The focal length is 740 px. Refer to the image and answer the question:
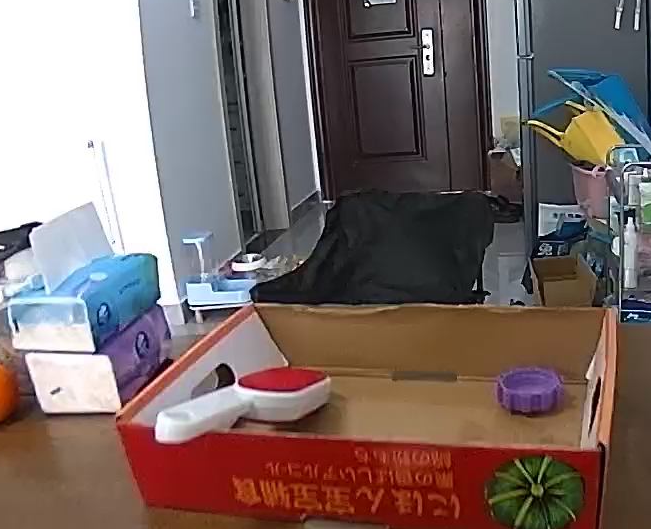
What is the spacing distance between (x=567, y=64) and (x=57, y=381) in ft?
9.098

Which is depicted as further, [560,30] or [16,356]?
[560,30]

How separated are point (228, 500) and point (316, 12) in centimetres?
474.4

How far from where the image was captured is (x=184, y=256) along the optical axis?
3.224m

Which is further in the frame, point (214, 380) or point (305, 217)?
point (305, 217)

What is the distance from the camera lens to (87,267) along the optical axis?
27.85 inches

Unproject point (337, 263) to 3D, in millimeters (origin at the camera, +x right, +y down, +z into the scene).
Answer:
(32, -3, 2012)

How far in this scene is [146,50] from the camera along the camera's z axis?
2.907 m

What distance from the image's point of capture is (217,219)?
11.865 ft

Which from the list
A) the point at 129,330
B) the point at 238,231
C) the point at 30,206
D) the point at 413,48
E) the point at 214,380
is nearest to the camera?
the point at 214,380

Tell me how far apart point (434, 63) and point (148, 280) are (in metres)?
4.323

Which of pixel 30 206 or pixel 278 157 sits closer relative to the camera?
pixel 30 206

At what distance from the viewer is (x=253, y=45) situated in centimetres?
426.3

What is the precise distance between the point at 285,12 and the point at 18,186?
2166 mm

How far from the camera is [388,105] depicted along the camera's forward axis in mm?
4923

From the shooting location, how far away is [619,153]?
2.296 meters

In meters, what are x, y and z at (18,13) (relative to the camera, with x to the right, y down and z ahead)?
(-1.351, -1.117, 2.912)

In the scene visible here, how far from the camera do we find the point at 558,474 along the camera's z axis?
1.281 feet

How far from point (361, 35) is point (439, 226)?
10.708 ft

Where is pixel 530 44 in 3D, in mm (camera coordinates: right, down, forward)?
(820, -954, 2982)

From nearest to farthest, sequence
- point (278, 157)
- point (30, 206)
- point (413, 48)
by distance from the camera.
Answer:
point (30, 206)
point (278, 157)
point (413, 48)

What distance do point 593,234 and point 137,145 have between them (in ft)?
5.991

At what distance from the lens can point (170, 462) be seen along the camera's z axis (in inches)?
19.35
